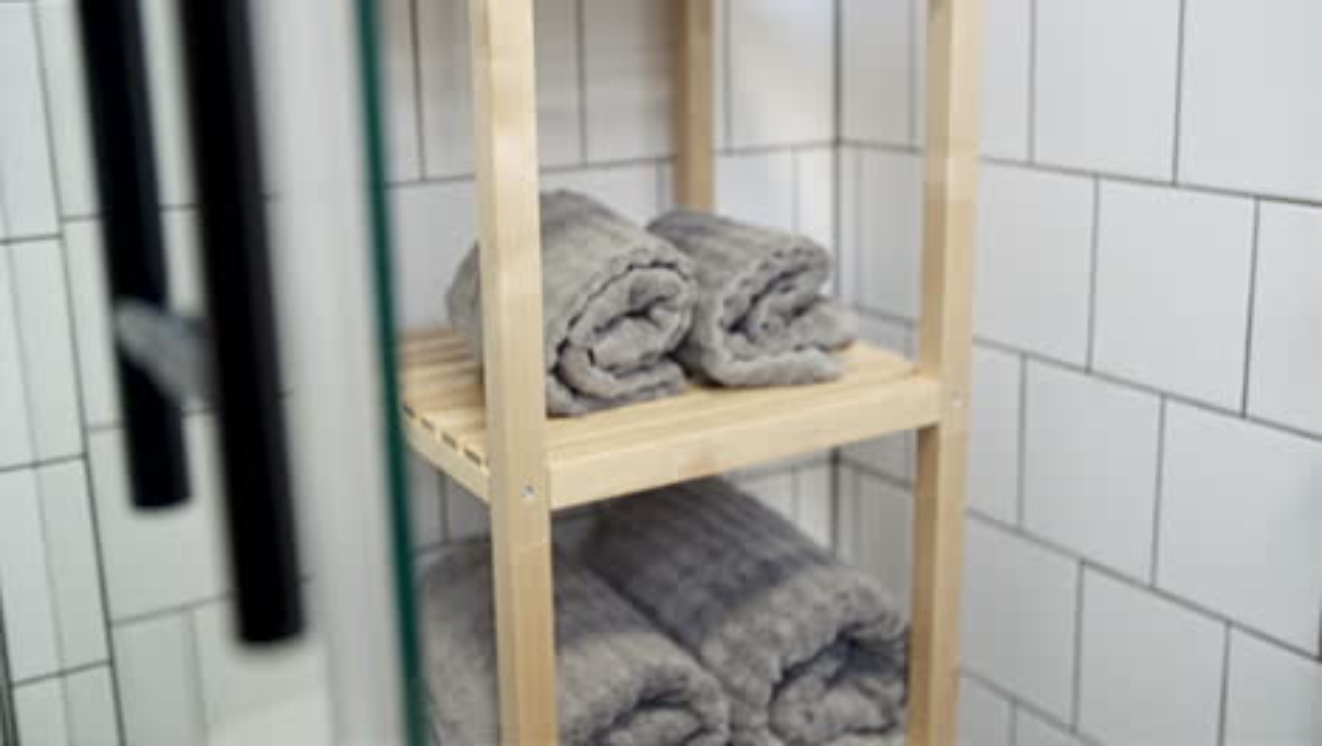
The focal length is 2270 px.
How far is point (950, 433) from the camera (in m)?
1.663
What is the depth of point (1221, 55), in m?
1.580
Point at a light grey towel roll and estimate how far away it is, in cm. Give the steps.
Position in the image: (597, 306)
Edges: (475, 247), (682, 374)
Apparent size = √((682 - 475)² + (374 - 247)²) = 243 px
Real size ≈ 17.0 cm
Distance = focal length · real size / apparent size = 2270 · 17.0 / 243 = 158.8 cm
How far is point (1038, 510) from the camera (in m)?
1.802
